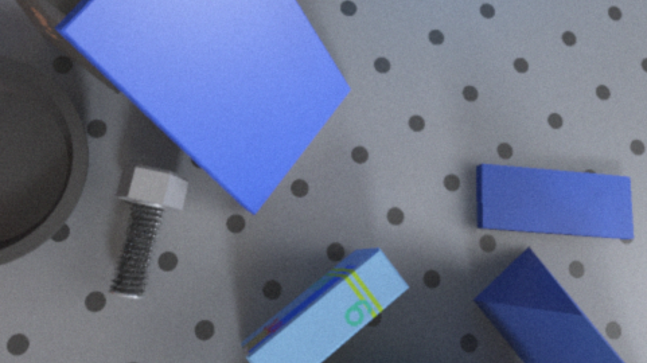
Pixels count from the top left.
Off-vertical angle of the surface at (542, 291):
0 deg
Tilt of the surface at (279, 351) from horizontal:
0 deg
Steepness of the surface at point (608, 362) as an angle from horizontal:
90 deg
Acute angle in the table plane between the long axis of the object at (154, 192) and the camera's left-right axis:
80 deg
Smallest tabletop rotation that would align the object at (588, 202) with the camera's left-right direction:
3 deg
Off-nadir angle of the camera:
14 deg
